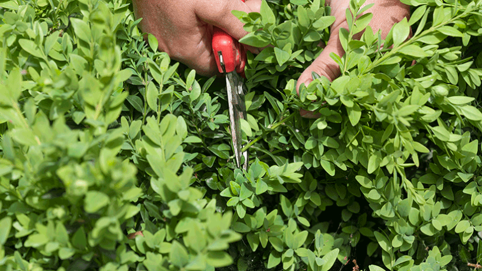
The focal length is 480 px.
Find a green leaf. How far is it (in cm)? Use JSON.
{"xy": [255, 40], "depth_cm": 34.6}
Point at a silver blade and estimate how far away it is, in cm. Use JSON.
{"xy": [234, 120], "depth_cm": 36.6}
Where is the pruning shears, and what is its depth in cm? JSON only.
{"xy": [233, 84], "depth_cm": 37.9}
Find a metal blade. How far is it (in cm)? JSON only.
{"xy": [235, 110], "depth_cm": 36.8}
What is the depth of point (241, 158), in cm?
35.7
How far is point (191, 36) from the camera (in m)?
0.396
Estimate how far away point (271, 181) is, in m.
0.348
